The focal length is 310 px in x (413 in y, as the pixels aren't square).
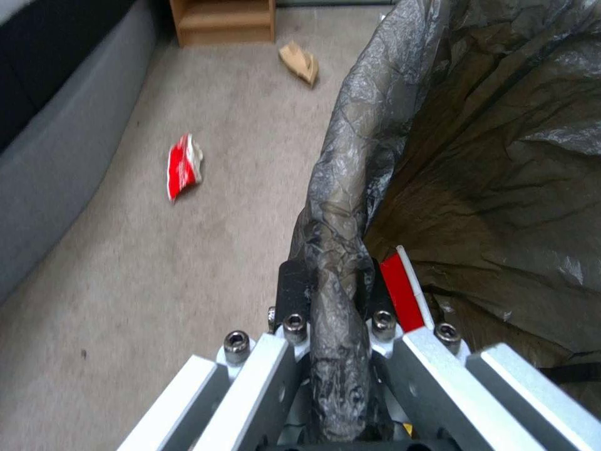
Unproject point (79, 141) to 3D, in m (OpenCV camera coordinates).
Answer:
(-0.533, -0.157, 0.733)

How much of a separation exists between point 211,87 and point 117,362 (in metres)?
0.754

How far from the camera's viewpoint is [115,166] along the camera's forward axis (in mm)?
849

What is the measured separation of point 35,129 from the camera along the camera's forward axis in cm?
61.6

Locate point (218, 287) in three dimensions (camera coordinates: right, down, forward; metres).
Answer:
(-0.170, 0.093, 0.638)

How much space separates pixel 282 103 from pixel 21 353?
0.802 metres

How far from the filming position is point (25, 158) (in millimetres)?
588

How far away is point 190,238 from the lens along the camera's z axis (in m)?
0.707

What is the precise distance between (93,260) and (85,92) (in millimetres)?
326

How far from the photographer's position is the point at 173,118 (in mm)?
966

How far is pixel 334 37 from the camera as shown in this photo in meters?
1.258

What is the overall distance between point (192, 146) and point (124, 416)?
50.7cm

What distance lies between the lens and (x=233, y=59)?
3.835 feet

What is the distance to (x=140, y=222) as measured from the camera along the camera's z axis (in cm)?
73.5

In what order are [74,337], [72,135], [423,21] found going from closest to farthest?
[423,21] → [74,337] → [72,135]

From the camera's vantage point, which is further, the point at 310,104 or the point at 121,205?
the point at 310,104

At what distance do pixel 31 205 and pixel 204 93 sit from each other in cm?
58.2

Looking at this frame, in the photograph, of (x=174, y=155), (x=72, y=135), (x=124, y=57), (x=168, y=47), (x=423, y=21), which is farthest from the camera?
(x=168, y=47)

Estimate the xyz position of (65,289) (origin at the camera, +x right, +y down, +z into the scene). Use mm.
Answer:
(-492, 97, 637)

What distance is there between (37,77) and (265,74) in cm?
67.4

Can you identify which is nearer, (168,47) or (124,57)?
(124,57)

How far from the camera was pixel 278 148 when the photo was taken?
0.881m

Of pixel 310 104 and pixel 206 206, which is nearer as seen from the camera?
pixel 206 206
